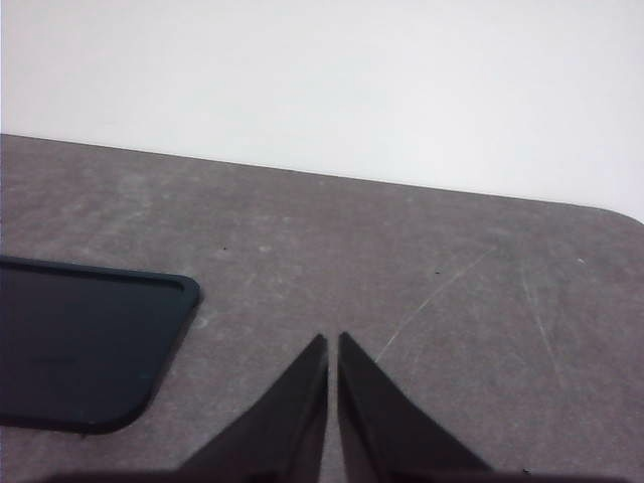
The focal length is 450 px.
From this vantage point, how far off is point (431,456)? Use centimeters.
The depth is 6.9 cm.
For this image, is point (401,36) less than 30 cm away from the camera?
no
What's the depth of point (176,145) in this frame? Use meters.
0.703 m or so.
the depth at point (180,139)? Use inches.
About 27.5 in.
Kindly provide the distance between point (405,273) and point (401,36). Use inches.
I get 14.1 in.
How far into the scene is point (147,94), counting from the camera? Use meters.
About 0.671 m from the camera.
